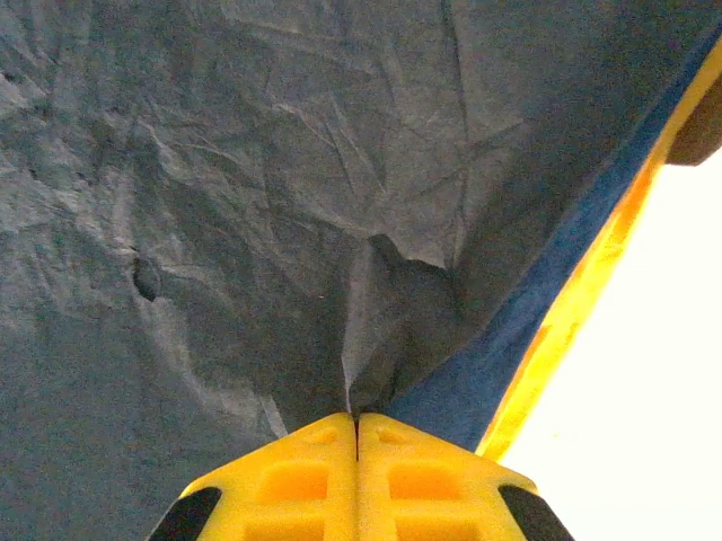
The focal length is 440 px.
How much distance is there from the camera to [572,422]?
0.137 meters

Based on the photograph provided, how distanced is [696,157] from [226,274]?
0.121 meters

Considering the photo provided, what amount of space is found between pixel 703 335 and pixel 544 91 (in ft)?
0.303

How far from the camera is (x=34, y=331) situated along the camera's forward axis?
9.5cm

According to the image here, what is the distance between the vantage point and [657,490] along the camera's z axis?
141 millimetres

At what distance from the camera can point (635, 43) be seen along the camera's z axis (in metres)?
0.087

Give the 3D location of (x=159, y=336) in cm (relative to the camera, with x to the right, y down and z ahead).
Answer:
(-4.1, 1.4, 9.4)

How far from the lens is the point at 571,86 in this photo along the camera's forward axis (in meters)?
0.086

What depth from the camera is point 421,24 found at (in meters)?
0.081

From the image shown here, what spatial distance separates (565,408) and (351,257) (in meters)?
0.091

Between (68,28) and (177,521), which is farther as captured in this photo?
(68,28)

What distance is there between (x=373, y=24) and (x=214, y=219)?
0.047 metres

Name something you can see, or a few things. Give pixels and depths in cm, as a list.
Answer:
- dark grey wrinkled sheet (225, 169): 8.5 cm

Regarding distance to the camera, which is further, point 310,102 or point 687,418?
point 687,418

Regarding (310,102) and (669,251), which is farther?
(669,251)

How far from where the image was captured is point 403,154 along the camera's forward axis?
3.46 inches

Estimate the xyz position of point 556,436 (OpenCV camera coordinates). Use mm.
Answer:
(64, 52, 138)

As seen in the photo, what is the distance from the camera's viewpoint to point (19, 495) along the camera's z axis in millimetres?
104
